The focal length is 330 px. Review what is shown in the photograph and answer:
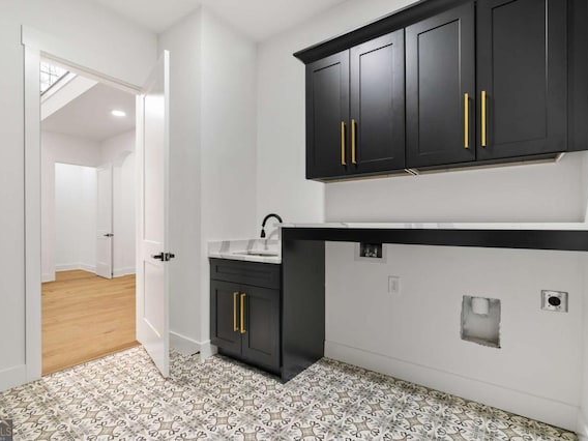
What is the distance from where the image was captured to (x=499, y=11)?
1686 mm

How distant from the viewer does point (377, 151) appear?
2087mm

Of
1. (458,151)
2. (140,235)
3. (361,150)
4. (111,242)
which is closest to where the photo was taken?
(458,151)

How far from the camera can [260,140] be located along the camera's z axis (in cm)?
315

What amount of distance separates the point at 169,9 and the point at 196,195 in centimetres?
156

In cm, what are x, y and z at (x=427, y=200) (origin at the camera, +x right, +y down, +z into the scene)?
(89, -14, 223)

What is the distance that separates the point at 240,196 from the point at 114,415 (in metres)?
1.88

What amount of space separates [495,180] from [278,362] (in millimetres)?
1786

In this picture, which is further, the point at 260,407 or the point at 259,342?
the point at 259,342

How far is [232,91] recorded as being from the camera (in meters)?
2.94

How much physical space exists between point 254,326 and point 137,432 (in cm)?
94

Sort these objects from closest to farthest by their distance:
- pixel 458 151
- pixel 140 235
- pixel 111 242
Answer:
1. pixel 458 151
2. pixel 140 235
3. pixel 111 242

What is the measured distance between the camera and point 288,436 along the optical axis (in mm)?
1670

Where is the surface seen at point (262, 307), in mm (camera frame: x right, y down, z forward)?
(-230, 628, 2336)

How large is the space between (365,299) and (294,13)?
2.42 meters

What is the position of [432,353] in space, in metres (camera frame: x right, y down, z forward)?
(0.91, 0.88, 2.19)

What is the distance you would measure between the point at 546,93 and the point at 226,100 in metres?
2.25

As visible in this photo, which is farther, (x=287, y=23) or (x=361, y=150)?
(x=287, y=23)

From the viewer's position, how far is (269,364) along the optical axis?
229 centimetres

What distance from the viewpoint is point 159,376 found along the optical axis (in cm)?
229

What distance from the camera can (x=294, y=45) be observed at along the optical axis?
2.92m

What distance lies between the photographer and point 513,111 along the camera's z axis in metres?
1.66

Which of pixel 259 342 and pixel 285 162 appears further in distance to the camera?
pixel 285 162
